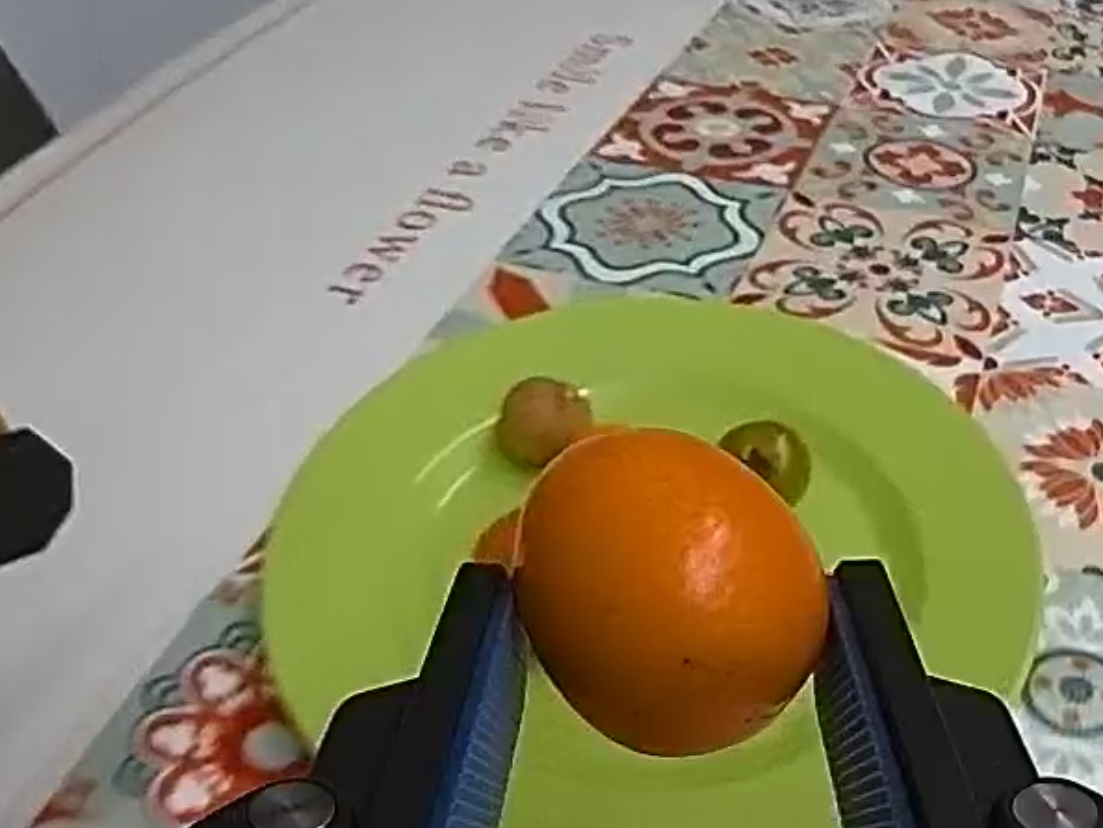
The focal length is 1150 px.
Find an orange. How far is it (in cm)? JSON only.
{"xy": [673, 621], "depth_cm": 9.7}
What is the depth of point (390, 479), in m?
0.341
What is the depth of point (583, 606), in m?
0.100
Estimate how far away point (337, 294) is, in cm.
44.6
